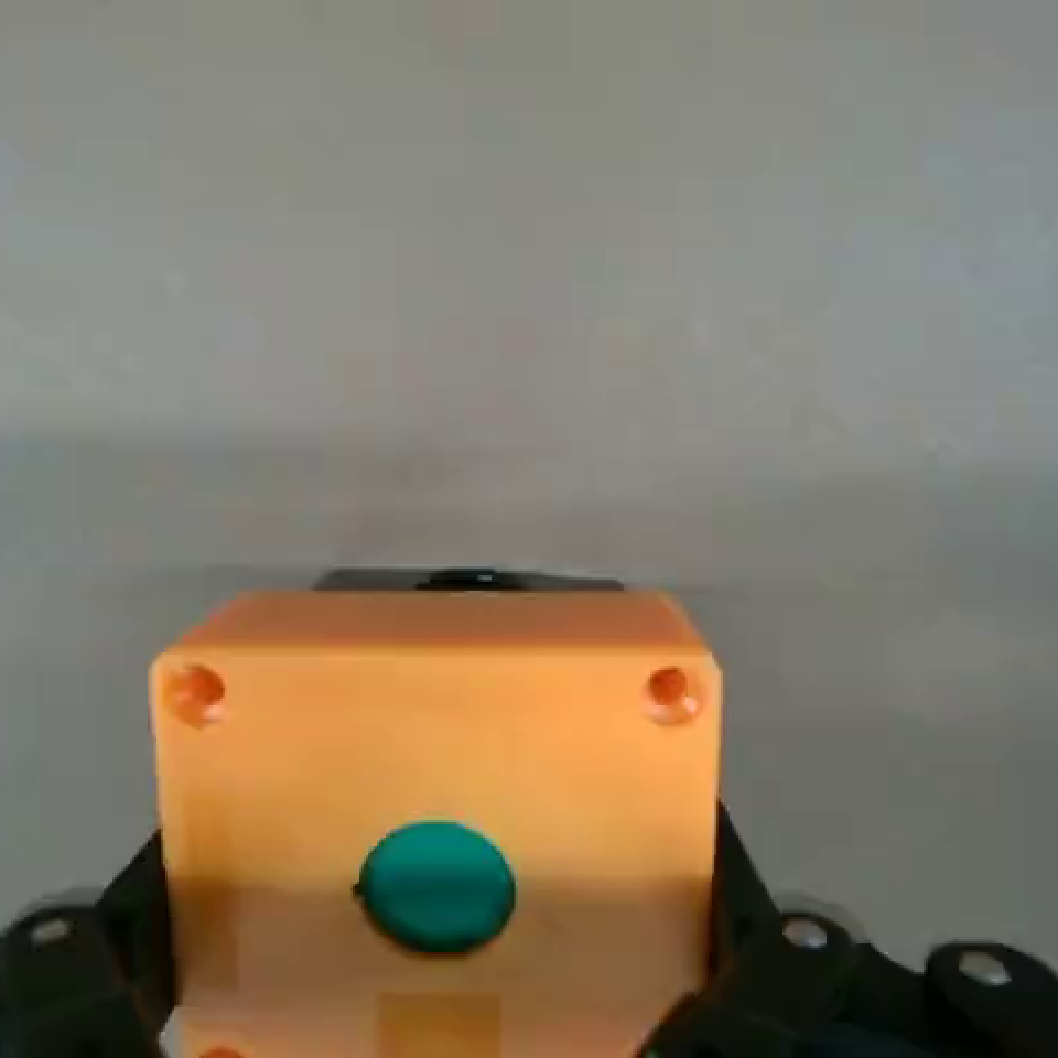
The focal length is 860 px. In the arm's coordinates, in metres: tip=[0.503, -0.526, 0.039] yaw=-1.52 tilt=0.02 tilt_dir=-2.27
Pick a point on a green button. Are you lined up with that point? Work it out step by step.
Green button: at (437, 889)
Spot straight below the gripper: (458, 818)
Error right in the image ≈ -0.001 m
Error up in the image ≈ 0.008 m (measured in the arm's xy plane; from this camera angle, the point appears below the landing spot)
Image right, in the arm's axes = (cos(yaw), sin(yaw)) = (cos(-1.52), sin(-1.52)) = (0.051, -0.999)
Image up, in the arm's axes = (-sin(yaw), cos(yaw)) = (0.999, 0.051)
Move = error right × image right + error up × image up = -0.001 × (0.051, -0.999) + 0.008 × (0.999, 0.051) = (0.008, 0.001) m
Goal = tip + move = (0.503, -0.526) + (0.008, 0.001) = (0.511, -0.525) m
Distance to move = √(0.008² + 0.001²) = 0.008 m
Lined up (within 0.02 m)? 0.008 < 0.02, so yes
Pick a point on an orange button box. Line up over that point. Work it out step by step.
Orange button box: at (437, 772)
Spot straight below the gripper: (458, 818)
Error right in the image ≈ -0.001 m
Error up in the image ≈ 0.025 m
Image right, in the arm's axes = (cos(yaw), sin(yaw)) = (cos(-1.52), sin(-1.52)) = (0.051, -0.999)
Image up, in the arm's axes = (-sin(yaw), cos(yaw)) = (0.999, 0.051)
Move = error right × image right + error up × image up = -0.001 × (0.051, -0.999) + 0.025 × (0.999, 0.051) = (0.025, 0.002) m
Goal = tip + move = (0.503, -0.526) + (0.025, 0.002) = (0.528, -0.524) m
Distance to move = √(0.025² + 0.002²) = 0.025 m
Lined up to begin with (within 0.02 m)? 0.025 ≥ 0.02, so no
